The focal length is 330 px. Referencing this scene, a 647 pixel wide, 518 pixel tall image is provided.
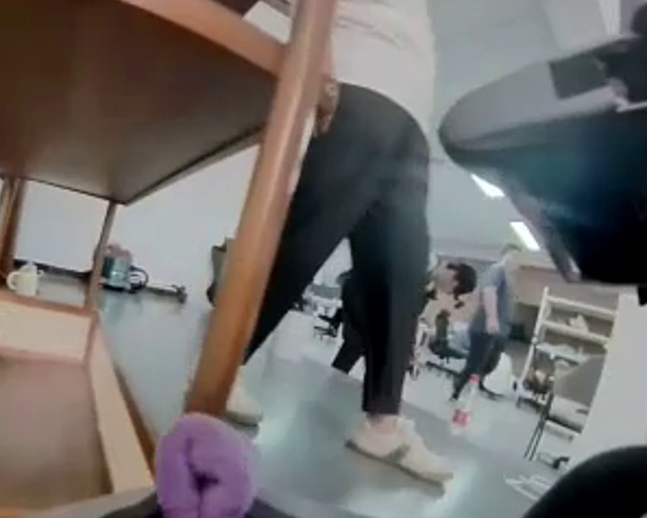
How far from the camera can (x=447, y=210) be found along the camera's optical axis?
18.484ft

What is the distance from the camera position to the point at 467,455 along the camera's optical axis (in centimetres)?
95.0

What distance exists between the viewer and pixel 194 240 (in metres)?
3.314

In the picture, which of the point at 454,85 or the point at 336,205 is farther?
the point at 454,85

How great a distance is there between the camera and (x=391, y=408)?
748 mm

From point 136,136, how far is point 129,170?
0.470 feet

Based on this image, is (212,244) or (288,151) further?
(212,244)

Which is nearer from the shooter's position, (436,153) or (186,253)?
(186,253)

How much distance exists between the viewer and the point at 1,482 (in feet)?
0.577

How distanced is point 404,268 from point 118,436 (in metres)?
0.678

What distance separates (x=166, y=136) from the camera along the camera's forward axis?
0.842 feet

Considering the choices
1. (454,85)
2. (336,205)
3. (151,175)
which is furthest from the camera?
(454,85)

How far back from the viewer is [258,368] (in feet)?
3.987

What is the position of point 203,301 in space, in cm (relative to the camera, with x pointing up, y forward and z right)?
(-43.9, 337.5, -127.0)

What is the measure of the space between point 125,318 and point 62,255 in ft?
5.600

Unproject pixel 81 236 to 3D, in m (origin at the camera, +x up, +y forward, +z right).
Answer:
(0.316, 2.498, -2.165)

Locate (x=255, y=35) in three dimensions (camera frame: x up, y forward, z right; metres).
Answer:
(0.108, 0.148, -0.024)

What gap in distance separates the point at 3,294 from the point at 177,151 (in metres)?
0.527

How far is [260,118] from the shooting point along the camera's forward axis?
214 millimetres

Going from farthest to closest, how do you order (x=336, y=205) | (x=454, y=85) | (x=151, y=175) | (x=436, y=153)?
(x=436, y=153) → (x=454, y=85) → (x=336, y=205) → (x=151, y=175)

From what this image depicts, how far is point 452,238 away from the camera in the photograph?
23.062 ft

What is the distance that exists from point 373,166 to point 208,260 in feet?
9.855

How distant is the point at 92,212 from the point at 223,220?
1.404 m
